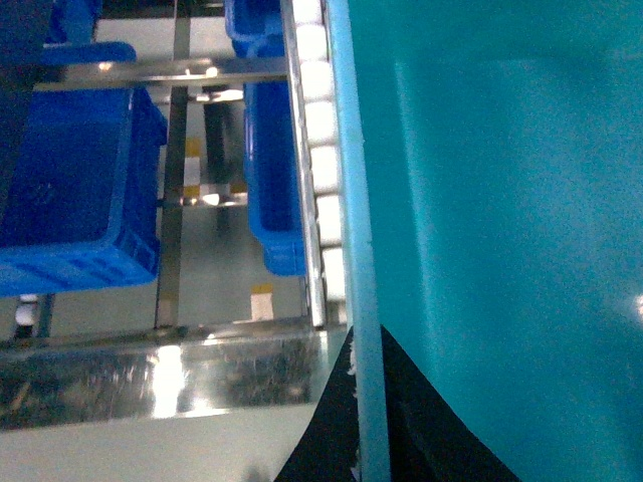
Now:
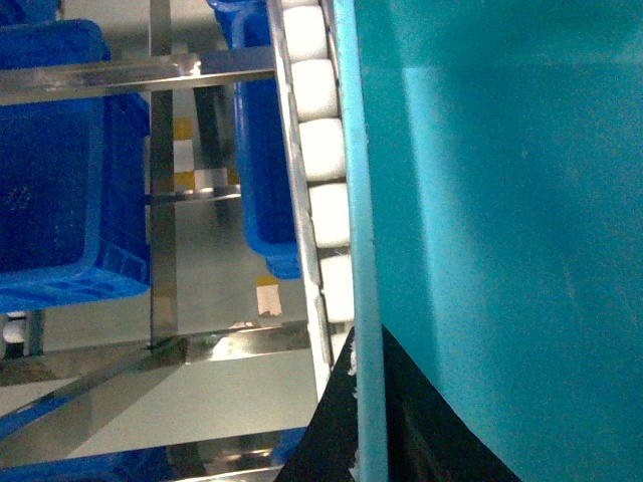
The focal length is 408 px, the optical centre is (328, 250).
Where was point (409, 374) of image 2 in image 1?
on the gripper
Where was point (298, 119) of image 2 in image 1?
[303, 100]
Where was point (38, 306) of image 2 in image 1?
[51, 289]
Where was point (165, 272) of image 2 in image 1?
[170, 266]
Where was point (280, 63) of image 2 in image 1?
[292, 64]
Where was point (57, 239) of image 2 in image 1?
[74, 232]
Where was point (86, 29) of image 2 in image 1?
[122, 49]
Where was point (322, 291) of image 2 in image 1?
[315, 216]
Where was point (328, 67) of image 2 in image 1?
[326, 65]
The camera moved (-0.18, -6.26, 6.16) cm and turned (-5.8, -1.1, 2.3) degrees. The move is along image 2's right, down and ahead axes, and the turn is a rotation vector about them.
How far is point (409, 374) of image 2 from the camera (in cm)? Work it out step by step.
Match in image 1: it moves with the camera, so can't triangulate
Estimated depth ≈ 7.8 cm
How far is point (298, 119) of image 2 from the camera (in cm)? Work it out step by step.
Match in image 1: (303, 100)
Lens distortion: small
Without the rotation = (303, 100) rotated by (5.8, 1.1, -2.3) degrees = (303, 52)
Shift in y = 52 - 119 = -67 px
Pixels from centre = 52 - 250 = -198 px
Depth = (focal length · move down - pixels from centre · move ahead) / shift = (408 · (-6.26) - (-198) · 6.16) / (-67) = (-2554.08 - (-1219.68)) / (-67) = -1334.4 / (-67) = 19.9 cm
